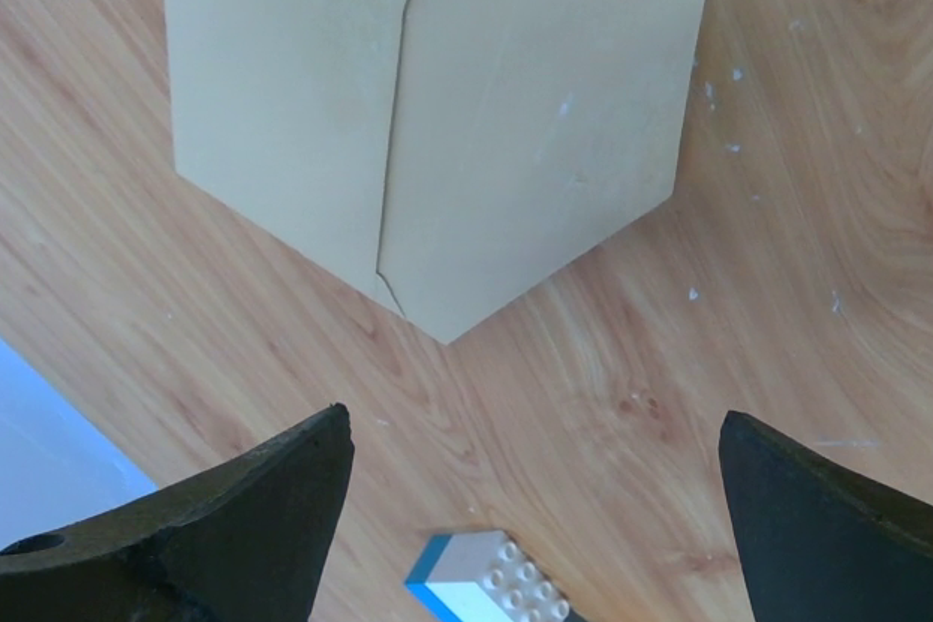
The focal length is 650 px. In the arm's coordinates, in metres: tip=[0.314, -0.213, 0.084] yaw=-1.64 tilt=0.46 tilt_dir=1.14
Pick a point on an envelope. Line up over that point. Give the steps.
Envelope: pixel (430, 122)
Spot straight below the gripper: (634, 262)
Gap right in the image ~ -0.066 m
Gap up in the image ~ 0.032 m
Image right, in the arm's axes = (cos(yaw), sin(yaw)) = (cos(-1.64), sin(-1.64)) = (-0.069, -0.998)
Image up, in the arm's axes = (-sin(yaw), cos(yaw)) = (0.998, -0.069)
Move = gap right * image right + gap up * image up = -0.066 * (-0.069, -0.998) + 0.032 * (0.998, -0.069) = (0.036, 0.064) m
Target = tip + move = (0.314, -0.213) + (0.036, 0.064) = (0.350, -0.149) m
Length of the move = sqrt(0.036**2 + 0.064**2) = 0.073 m
Lined up to begin with (within 0.02 m)? 0.073 >= 0.02, so no
